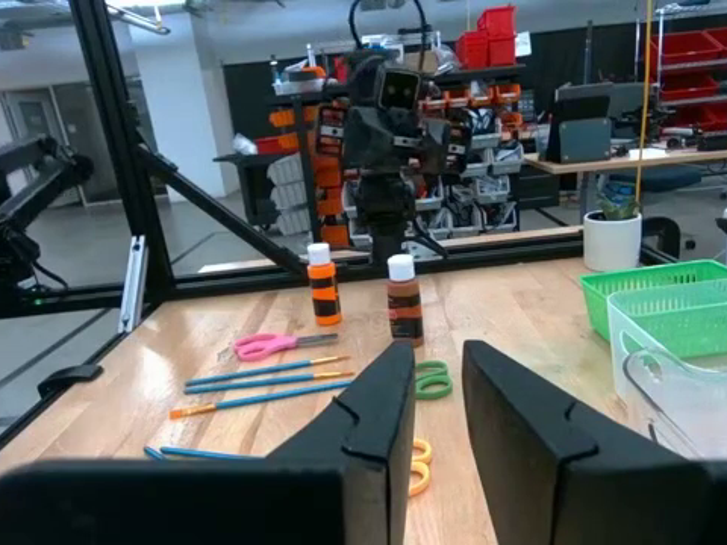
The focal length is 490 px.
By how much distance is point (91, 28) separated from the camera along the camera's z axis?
25.97 inches

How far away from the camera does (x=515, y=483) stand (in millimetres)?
73

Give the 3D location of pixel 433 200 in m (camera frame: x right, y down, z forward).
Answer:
(0.336, -0.340, 2.307)

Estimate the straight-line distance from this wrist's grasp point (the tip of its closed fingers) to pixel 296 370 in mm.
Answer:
418

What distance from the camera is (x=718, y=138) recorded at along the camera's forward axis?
7.075 ft

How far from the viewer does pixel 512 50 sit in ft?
6.917

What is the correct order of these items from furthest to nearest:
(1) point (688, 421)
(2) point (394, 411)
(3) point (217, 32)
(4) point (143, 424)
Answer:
(3) point (217, 32)
(4) point (143, 424)
(1) point (688, 421)
(2) point (394, 411)

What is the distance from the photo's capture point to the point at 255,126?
4577 mm

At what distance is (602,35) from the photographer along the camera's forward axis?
4.460 metres

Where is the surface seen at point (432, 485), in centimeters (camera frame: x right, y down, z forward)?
(4.7, 14.5, 32.8)

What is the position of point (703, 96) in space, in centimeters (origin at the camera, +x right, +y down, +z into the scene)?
(268.7, -139.5, 369.5)

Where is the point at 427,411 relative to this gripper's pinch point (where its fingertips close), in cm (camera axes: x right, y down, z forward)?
(3.8, 9.8, 30.2)

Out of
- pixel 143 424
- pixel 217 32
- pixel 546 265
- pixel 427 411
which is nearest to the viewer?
pixel 427 411

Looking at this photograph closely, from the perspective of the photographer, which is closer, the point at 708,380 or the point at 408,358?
the point at 408,358

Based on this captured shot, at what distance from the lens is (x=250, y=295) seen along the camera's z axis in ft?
2.442

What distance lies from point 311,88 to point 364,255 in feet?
6.489

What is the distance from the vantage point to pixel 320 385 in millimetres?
472

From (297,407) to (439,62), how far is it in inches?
82.15

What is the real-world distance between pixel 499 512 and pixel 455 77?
90.54 inches

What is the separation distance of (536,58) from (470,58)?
2867 millimetres

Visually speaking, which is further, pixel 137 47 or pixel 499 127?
pixel 137 47

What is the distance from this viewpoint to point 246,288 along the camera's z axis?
2.511 ft

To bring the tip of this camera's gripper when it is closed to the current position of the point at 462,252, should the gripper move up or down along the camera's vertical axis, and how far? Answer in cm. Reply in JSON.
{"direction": "up", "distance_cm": 5.2}

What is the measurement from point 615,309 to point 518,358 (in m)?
0.127

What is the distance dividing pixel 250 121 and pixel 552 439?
191.10 inches

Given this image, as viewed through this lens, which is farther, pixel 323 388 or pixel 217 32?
pixel 217 32

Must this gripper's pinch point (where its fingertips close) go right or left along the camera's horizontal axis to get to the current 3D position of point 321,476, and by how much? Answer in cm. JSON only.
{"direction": "left", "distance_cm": 1.9}
